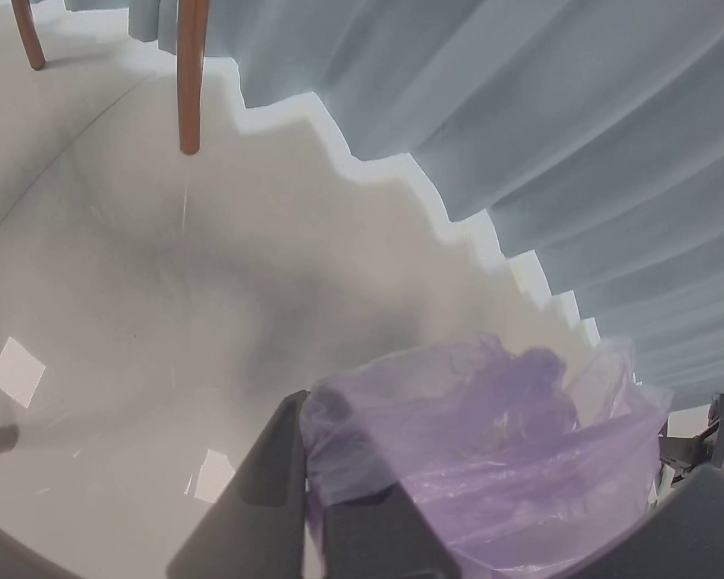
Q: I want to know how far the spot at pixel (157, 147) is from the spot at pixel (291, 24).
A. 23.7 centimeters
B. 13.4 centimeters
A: A. 23.7 centimeters
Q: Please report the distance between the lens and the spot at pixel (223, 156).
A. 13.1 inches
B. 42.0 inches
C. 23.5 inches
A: A. 13.1 inches
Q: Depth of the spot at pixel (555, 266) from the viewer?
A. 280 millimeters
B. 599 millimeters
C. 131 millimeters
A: B. 599 millimeters
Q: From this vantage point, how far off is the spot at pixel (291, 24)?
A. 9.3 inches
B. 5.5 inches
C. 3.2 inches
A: A. 9.3 inches
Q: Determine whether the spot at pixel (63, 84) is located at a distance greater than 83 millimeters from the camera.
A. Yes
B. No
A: A. Yes
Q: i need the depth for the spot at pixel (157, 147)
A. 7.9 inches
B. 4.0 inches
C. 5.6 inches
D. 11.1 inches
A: D. 11.1 inches
